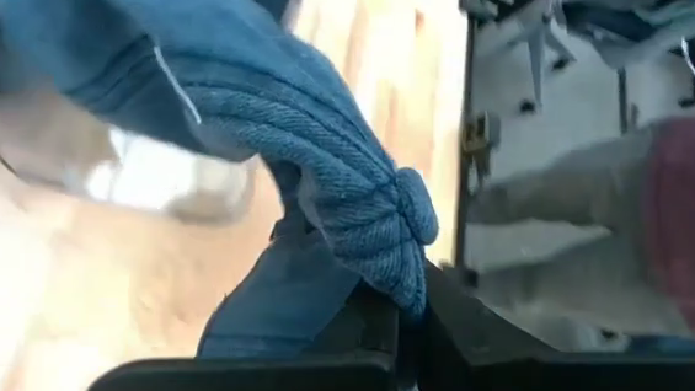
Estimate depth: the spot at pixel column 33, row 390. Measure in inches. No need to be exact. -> 13 in
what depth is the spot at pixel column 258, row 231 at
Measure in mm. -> 421 mm
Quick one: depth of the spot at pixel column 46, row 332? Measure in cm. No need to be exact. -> 33 cm
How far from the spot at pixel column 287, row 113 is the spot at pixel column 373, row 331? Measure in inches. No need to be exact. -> 2 in
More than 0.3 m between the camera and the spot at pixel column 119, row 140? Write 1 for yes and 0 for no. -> 1
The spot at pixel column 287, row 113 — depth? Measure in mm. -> 81 mm
